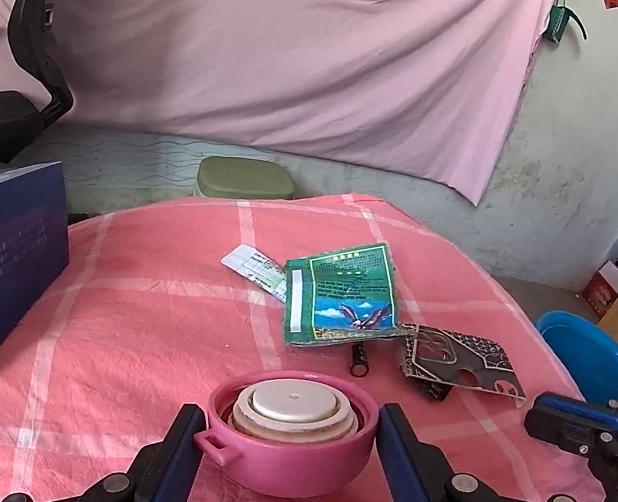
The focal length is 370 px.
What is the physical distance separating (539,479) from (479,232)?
1309 millimetres

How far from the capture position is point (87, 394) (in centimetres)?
10.9

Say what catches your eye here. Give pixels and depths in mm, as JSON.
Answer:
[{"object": "pink cup", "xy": [291, 446], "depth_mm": 84}]

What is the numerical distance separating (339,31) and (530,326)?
32.55 inches

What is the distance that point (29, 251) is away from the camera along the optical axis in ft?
0.471

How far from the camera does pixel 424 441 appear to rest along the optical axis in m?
0.130

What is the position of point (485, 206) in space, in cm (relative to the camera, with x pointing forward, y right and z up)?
(122.9, 64.9, 18.7)

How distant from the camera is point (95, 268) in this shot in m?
0.180

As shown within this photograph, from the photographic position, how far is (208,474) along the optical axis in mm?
98

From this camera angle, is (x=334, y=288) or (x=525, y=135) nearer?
(x=334, y=288)

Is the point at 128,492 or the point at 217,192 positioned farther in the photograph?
the point at 217,192

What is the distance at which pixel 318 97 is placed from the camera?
884 millimetres

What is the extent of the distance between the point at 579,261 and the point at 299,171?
4.916ft

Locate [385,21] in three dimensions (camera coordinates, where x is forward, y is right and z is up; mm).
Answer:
(787, 200, 601)

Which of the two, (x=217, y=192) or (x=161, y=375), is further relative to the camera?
(x=217, y=192)

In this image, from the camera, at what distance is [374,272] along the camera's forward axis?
0.214 meters

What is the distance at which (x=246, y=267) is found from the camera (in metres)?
0.209

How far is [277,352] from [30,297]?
131 mm
